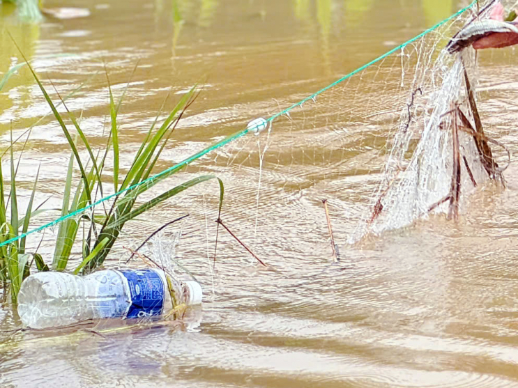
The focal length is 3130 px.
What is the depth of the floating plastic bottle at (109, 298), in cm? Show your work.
Edges: (17, 301), (202, 294)
Physical size ≈ 28.3 cm
Size in pixels = √((202 − 17)² + (301 − 294)²) = 185 px
Depth = focal length × physical size / size in pixels = 3130 × 28.3 / 185 = 478.8 cm
